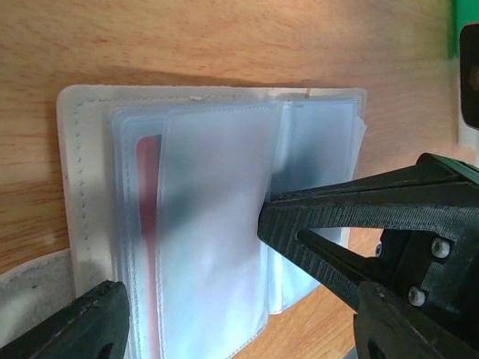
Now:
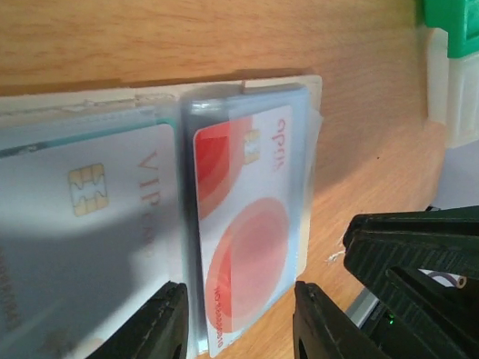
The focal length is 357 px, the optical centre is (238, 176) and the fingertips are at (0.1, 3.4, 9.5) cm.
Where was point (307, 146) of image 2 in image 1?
[352, 148]
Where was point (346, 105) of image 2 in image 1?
[388, 123]
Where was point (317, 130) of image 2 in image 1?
[361, 136]
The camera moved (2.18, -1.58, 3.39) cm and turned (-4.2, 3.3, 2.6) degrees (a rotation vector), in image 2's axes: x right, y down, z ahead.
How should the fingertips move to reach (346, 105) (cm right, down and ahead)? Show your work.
Same point in image 1: (388, 123)
Lens distortion: small
With the camera's turn undone = (388, 123) rotated by (4.2, -3.3, -2.6) degrees = (363, 91)
Parallax in x = 363 - 346 = 17 px
Pixels from centre = 363 - 238 = 125 px
Depth = (focal length · move right - pixels from centre · move ahead) / parallax = (357 · 2.18 - 125 · 3.39) / 17 = (778.26 - 423.75) / 17 = 354.51 / 17 = 20.9 cm
Right of the camera = (x - centre x) · depth / focal length = (346 - 238) · 20.9 / 357 = 6.3 cm
Down from the camera = (y - centre y) · depth / focal length = (105 - 176) · 20.9 / 357 = -4.2 cm
Offset = (right, down, depth) - fingertips = (6.3, -4.2, 20.9) - (0.1, 3.4, 9.5) = (6.2, -7.6, 11.4) cm
Between the fingers? no
